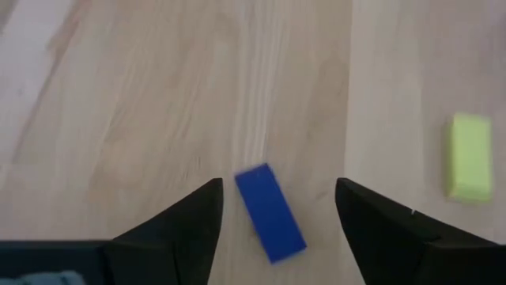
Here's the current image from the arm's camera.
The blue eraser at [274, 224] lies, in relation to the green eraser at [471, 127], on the left side of it in the image.
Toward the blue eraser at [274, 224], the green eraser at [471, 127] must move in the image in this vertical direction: down.
